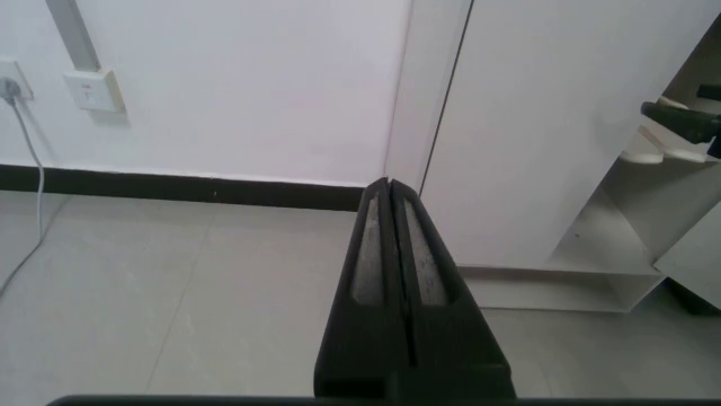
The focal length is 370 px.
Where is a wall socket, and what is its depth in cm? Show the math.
Position in the image: (87, 91)
Opposite edges: (94, 71), (94, 111)
Size in pixels = 111 − 71 = 40 px
Physical size ≈ 8.0 cm
Depth = focal length × physical size / size in pixels = 370 × 8.0 / 40 = 74.0 cm
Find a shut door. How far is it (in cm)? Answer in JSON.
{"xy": [563, 113], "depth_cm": 48.8}
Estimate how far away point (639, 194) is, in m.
0.785
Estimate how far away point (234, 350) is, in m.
0.687
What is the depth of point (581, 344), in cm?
79.3
